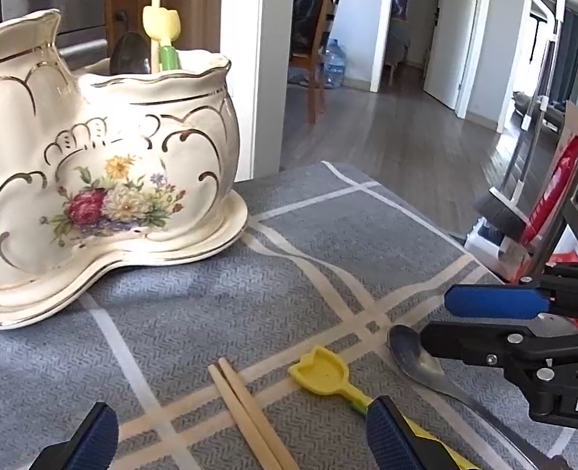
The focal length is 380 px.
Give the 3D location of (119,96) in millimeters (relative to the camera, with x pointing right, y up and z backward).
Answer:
(-69, 62, -143)

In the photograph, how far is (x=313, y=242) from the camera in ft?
0.828

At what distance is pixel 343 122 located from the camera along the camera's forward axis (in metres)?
2.246

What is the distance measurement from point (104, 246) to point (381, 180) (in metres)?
1.512

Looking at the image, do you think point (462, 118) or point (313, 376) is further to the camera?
point (462, 118)

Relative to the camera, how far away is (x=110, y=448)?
0.088 meters

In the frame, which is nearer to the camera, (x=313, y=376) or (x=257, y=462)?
(x=257, y=462)

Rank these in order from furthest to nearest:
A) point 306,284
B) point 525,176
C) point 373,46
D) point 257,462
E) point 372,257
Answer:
point 373,46, point 525,176, point 372,257, point 306,284, point 257,462

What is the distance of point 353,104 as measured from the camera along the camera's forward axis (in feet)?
8.832

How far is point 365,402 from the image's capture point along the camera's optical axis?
153mm

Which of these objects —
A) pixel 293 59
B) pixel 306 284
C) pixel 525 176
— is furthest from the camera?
pixel 293 59

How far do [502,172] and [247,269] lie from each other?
2377 mm

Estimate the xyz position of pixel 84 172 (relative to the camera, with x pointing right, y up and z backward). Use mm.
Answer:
(-86, 30, -145)

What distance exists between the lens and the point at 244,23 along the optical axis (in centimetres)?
85.8

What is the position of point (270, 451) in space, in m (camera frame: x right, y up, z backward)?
(-0.006, -0.085, -0.132)

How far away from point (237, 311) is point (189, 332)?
0.094 feet

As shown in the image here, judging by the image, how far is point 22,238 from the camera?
0.429ft

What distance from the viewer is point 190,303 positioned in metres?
0.192

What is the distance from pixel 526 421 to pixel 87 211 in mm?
245

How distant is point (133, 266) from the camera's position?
0.203 meters

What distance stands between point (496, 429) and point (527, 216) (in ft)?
4.337

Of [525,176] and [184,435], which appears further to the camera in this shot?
[525,176]

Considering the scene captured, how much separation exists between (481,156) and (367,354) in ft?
8.238
